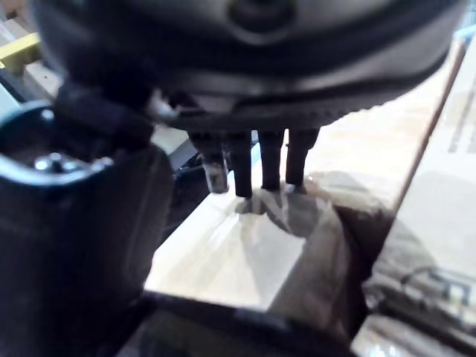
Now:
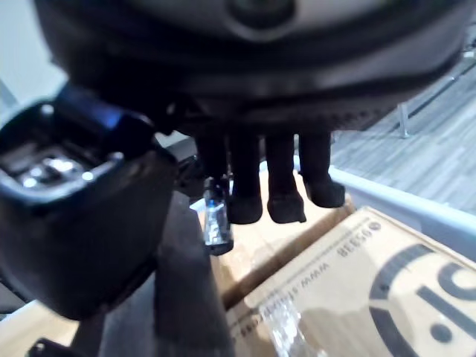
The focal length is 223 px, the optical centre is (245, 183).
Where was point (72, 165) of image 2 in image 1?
moved
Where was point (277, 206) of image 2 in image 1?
moved
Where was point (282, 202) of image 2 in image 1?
moved
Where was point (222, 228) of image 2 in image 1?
moved
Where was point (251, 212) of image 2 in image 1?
moved
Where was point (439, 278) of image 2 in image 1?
out of view
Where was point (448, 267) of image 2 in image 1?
out of view
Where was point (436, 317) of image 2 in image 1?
out of view
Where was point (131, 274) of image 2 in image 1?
on the gripper
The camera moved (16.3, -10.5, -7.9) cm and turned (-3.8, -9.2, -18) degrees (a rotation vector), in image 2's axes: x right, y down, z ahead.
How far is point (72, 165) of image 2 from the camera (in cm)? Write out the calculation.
Same point in image 1: it moved, so can't triangulate
Estimated depth ≈ 4.4 cm
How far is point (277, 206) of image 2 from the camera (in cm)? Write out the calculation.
Same point in image 1: it moved, so can't triangulate
Estimated depth ≈ 9.2 cm
